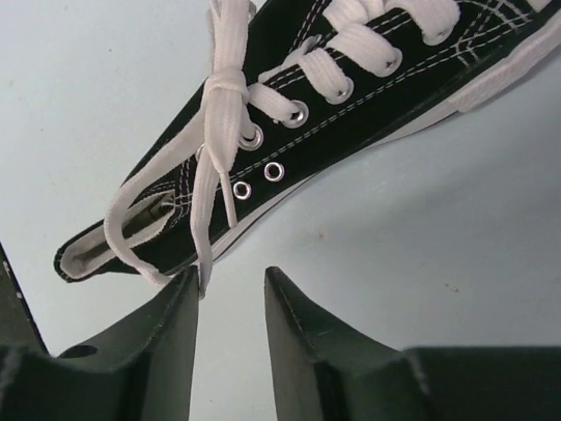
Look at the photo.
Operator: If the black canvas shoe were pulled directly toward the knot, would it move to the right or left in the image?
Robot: Left
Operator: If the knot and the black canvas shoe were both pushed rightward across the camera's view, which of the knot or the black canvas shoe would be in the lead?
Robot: The black canvas shoe
